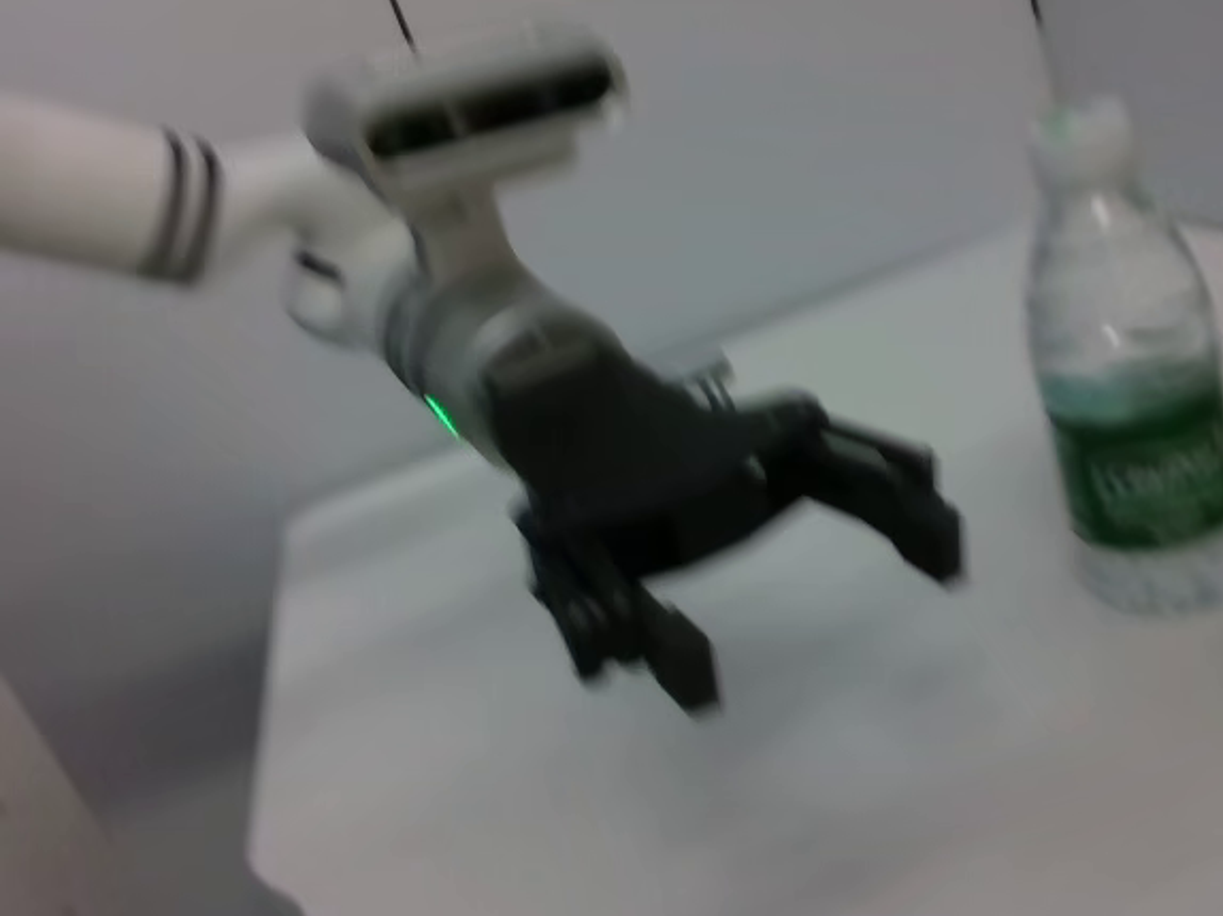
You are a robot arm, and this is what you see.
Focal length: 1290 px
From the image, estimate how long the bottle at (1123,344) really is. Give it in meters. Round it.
0.17 m
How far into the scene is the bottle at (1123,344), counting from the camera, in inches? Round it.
16 in
